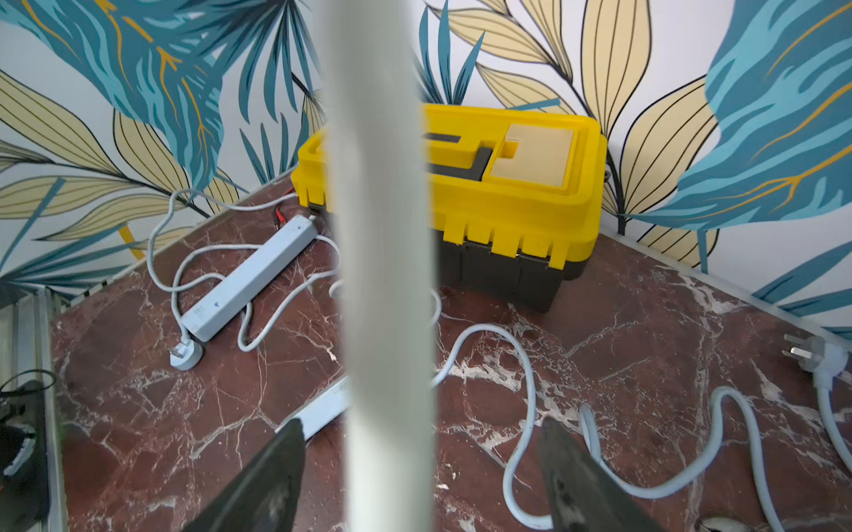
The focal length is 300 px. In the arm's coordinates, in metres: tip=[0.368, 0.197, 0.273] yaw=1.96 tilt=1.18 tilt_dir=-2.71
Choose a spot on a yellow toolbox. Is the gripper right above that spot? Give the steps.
Yellow toolbox: pixel (530, 193)
Spot straight below the gripper: (442, 503)
Offset right in the image ≈ 0.092 m
Offset up in the image ≈ 0.199 m
Image right, in the arm's axes = (cos(yaw), sin(yaw)) = (cos(1.96), sin(1.96)) = (-0.379, 0.925)
Image up, in the arm's axes = (-sin(yaw), cos(yaw)) = (-0.925, -0.379)
Move = offset right × image right + offset up × image up = 0.092 × (-0.379, 0.925) + 0.199 × (-0.925, -0.379) = (-0.219, 0.010) m
Goal = tip + move = (0.368, 0.197) + (-0.219, 0.010) = (0.149, 0.207) m
Length of the move = √((-0.219)² + 0.010²) = 0.219 m
Lined up (within 0.02 m)? 0.219 ≥ 0.02, so no
